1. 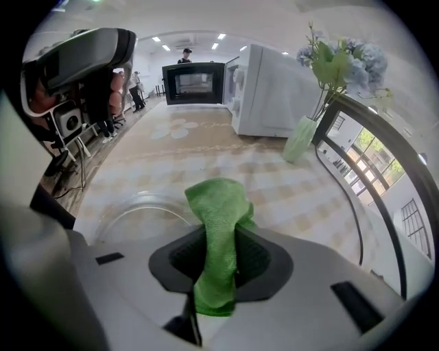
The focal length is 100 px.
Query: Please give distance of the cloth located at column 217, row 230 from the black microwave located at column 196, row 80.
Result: 69.9 cm
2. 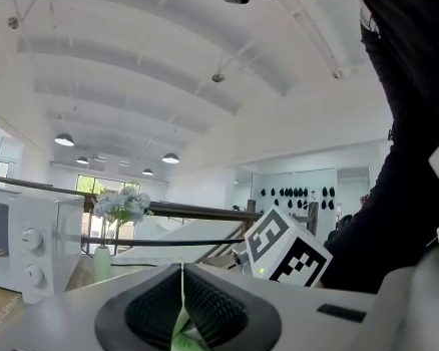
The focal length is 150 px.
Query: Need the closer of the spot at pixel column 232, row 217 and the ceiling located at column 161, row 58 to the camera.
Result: the spot at pixel column 232, row 217
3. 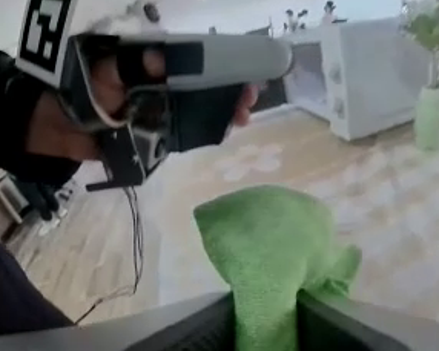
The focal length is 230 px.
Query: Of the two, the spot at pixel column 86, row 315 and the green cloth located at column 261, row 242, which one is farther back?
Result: the spot at pixel column 86, row 315
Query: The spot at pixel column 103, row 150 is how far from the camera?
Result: 17.5 cm
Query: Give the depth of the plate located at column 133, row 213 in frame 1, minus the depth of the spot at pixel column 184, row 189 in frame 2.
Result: -514.2 cm
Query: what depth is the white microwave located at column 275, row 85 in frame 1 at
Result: 19.5 cm
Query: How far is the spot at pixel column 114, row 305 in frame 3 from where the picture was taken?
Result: 131.0 cm
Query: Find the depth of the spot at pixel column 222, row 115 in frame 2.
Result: 406.1 cm
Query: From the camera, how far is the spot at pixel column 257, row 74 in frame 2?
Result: 259.8 cm
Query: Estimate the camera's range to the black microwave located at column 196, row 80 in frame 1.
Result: 46.1 cm
